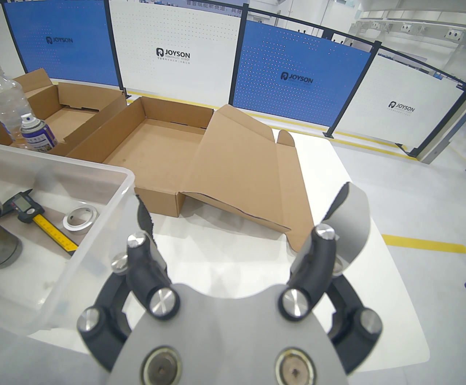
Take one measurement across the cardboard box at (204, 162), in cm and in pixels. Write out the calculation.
Real size: about 47.9 cm
Edges: (93, 133), (305, 189)
Size in pixels = sqrt((305 - 93)^2 + (189 - 133)^2) = 219 px
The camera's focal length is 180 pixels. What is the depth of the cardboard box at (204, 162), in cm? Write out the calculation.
Depth = focal length * real size / size in pixels = 180 * 47.9 / 219 = 39.4 cm
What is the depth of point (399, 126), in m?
2.283
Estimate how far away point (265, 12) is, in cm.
173.8
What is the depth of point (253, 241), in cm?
30.5
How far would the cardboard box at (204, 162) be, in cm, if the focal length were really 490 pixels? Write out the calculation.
Depth = focal length * real size / size in pixels = 490 * 47.9 / 219 = 107.2 cm
